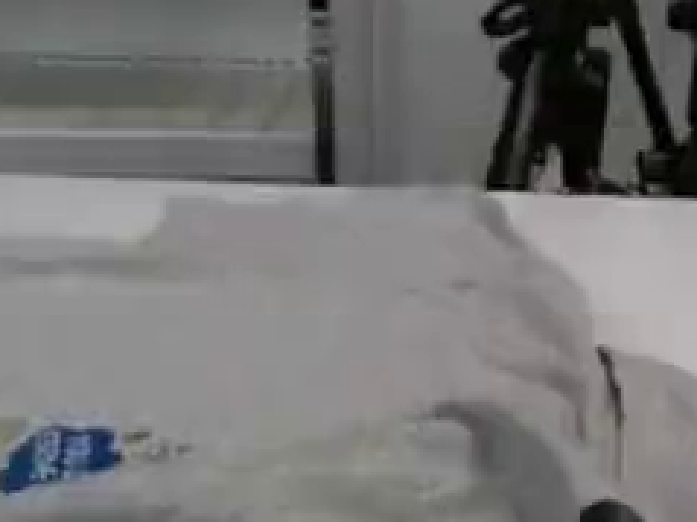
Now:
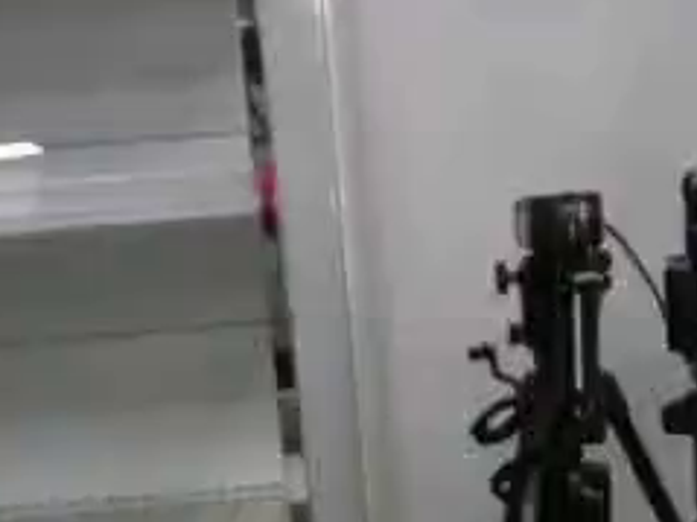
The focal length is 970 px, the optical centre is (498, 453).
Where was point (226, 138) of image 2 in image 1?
out of view
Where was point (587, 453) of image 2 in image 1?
[592, 37]
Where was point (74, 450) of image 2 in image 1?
[87, 1]
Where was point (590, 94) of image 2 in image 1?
out of view
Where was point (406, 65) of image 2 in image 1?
out of view
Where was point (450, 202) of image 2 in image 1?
out of view
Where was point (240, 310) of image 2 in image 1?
out of view
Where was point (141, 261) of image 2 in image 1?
out of view
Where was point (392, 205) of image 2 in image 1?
out of view
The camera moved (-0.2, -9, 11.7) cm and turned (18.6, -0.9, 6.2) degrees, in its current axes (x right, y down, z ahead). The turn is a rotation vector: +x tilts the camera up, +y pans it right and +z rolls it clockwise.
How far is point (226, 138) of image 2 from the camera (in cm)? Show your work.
Match in image 1: out of view, so can't triangulate
Depth by eye ≈ 118.4 cm
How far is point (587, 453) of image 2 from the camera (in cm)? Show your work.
Match in image 1: (592, 37)
Lens distortion: small
Without the rotation = (592, 37) rotated by (-18.6, 0.9, -6.2) degrees = (574, 366)
Disparity in y = 366 - 453 = -87 px
Pixels from centre = 366 - 453 = -87 px
Depth = (focal length * move down - pixels from centre * move ahead) / disparity = (970 * (-9) - (-87) * 11.7) / (-87) = (-8730 - (-1017.9)) / (-87) = -7712.1 / (-87) = 88.6 cm
